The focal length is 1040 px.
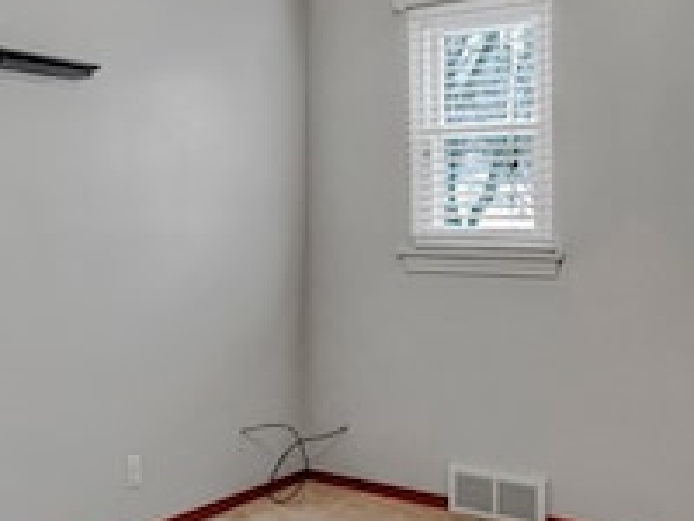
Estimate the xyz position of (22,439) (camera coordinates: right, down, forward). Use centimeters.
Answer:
(-114, 62, 354)

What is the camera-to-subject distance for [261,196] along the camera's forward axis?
470 cm

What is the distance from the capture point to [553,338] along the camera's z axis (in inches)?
170

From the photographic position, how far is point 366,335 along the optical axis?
480 cm

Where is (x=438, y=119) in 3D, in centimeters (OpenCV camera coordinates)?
(38, -61, 462)

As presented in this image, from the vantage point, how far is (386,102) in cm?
473

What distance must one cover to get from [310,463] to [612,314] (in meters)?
1.63

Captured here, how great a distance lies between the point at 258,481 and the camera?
4713 millimetres

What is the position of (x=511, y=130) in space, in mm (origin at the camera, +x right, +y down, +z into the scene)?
(658, -539, 4420)

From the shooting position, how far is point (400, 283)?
470cm

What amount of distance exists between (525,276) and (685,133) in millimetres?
822

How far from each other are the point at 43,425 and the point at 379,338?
169 cm

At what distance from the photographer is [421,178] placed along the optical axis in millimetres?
4663

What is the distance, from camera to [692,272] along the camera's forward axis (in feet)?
13.1

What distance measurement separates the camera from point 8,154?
348cm

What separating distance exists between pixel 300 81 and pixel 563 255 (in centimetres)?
150

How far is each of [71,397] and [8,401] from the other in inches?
11.3
